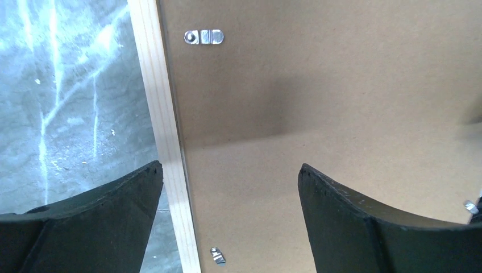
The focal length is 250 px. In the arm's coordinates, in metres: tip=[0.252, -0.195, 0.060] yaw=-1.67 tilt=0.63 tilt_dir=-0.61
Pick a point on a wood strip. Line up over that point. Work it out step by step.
Wood strip: at (144, 12)
Where the gripper would land: (214, 143)
Gap right in the picture ~ -0.040 m
Gap up in the picture ~ 0.087 m
Picture right, in the arm's axes = (cos(yaw), sin(yaw)) = (cos(-1.67), sin(-1.67)) = (-0.099, -0.995)
Picture up, in the arm's axes = (-sin(yaw), cos(yaw)) = (0.995, -0.099)
Move = gap right * picture right + gap up * picture up = -0.040 * (-0.099, -0.995) + 0.087 * (0.995, -0.099) = (0.091, 0.031) m
New position = tip + move = (0.252, -0.195) + (0.091, 0.031) = (0.343, -0.164) m
Distance to move = sqrt(0.091**2 + 0.031**2) = 0.096 m
Lined up already (within 0.02 m)? 0.096 >= 0.02, so no
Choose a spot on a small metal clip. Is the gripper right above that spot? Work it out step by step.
Small metal clip: at (211, 37)
Where the gripper would land: (214, 143)
Gap right in the picture ~ 0.001 m
Gap up in the picture ~ 0.074 m
Picture right, in the arm's axes = (cos(yaw), sin(yaw)) = (cos(-1.67), sin(-1.67)) = (-0.099, -0.995)
Picture up, in the arm's axes = (-sin(yaw), cos(yaw)) = (0.995, -0.099)
Move = gap right * picture right + gap up * picture up = 0.001 * (-0.099, -0.995) + 0.074 * (0.995, -0.099) = (0.074, -0.008) m
New position = tip + move = (0.252, -0.195) + (0.074, -0.008) = (0.326, -0.203) m
Distance to move = sqrt(0.074**2 + (-0.008)**2) = 0.074 m
Lined up (within 0.02 m)? 0.074 >= 0.02, so no
